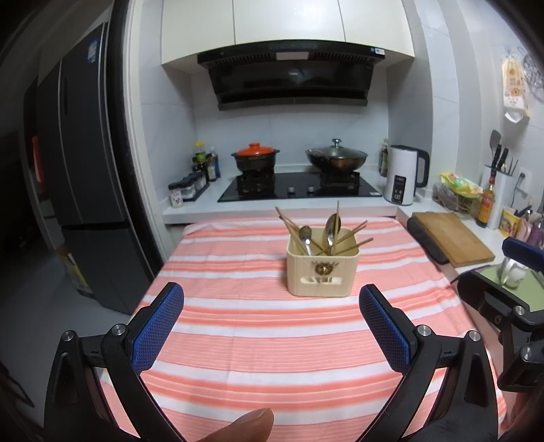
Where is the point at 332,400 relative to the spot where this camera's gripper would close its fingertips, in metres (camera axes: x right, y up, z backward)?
(0.105, -0.259, -0.119)

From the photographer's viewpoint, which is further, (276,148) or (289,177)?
(276,148)

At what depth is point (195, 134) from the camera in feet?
3.96

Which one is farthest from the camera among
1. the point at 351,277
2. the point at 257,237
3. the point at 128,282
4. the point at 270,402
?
the point at 128,282

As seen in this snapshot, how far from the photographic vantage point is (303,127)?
118.6 cm

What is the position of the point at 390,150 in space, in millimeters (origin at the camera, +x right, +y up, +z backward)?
(497, 309, -729)

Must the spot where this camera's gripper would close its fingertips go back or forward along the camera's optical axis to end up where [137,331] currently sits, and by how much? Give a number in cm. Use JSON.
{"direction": "back", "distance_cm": 6.6}

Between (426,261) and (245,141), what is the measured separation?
1.17m

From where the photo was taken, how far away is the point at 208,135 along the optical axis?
1.23 m

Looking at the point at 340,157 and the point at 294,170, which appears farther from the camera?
the point at 294,170

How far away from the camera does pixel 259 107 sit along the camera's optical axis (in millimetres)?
1140

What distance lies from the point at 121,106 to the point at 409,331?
946mm

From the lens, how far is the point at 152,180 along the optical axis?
0.78 meters

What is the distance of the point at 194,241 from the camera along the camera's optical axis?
0.74m

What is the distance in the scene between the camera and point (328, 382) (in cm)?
28.2

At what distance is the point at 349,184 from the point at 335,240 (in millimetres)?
579

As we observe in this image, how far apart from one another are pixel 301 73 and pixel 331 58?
185 millimetres

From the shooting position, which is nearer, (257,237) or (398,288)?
(398,288)

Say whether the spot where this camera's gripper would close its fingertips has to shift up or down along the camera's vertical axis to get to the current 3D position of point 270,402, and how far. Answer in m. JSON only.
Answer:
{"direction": "down", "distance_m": 0.263}

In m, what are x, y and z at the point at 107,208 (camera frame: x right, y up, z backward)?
(-0.798, 0.081, -0.802)

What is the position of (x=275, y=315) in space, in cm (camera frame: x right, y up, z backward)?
(1.3, -20.1, -43.6)

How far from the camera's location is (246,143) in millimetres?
1254

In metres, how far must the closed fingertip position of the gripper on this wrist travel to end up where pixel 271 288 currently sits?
0.40

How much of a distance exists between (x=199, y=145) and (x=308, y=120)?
68.6 centimetres

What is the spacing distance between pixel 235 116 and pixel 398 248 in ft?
3.74

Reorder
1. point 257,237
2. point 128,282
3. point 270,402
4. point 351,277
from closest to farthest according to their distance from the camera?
point 270,402 < point 351,277 < point 257,237 < point 128,282

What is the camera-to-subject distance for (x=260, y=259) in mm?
618
